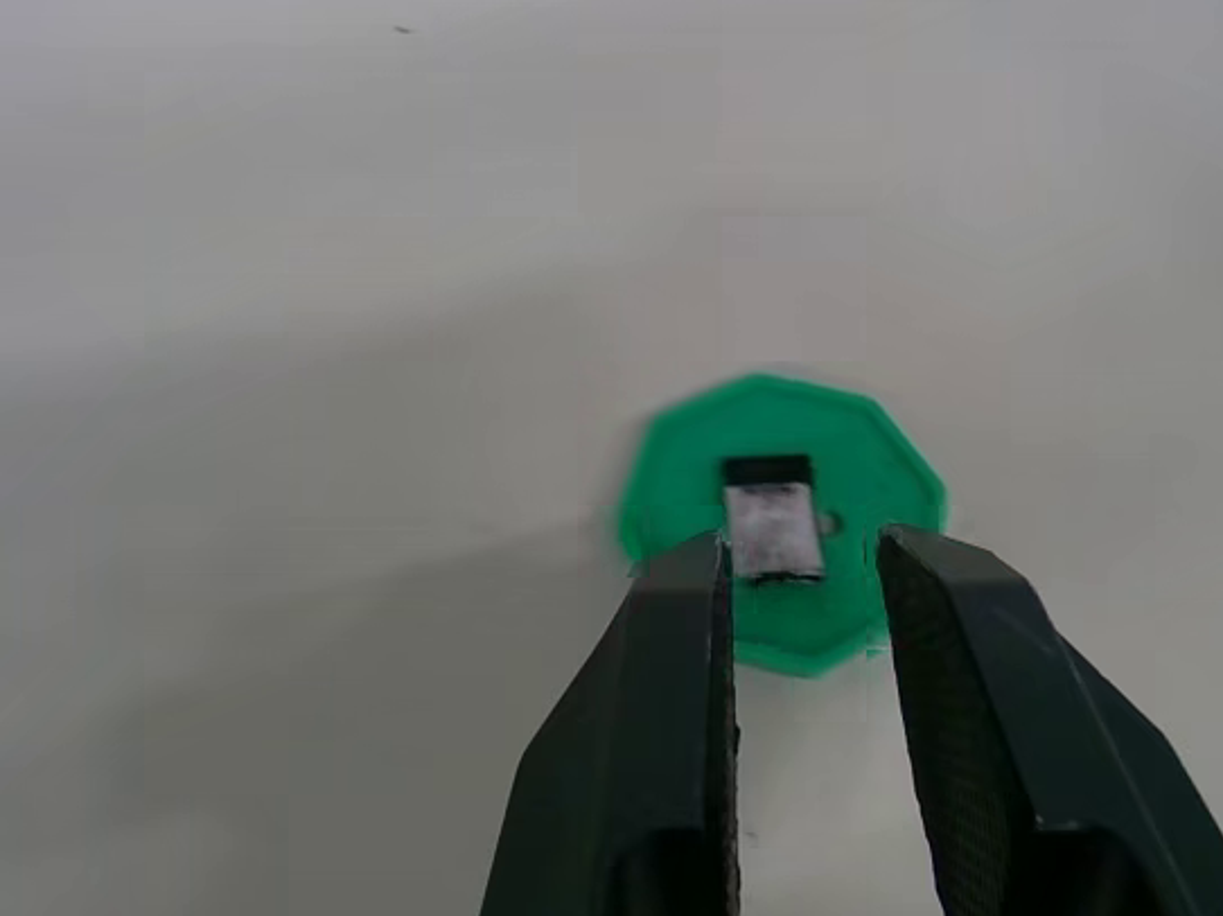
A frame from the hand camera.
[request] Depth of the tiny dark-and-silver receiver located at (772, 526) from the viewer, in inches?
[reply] 5.0 inches.
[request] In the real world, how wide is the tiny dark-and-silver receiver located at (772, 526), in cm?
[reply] 1.3 centimeters.
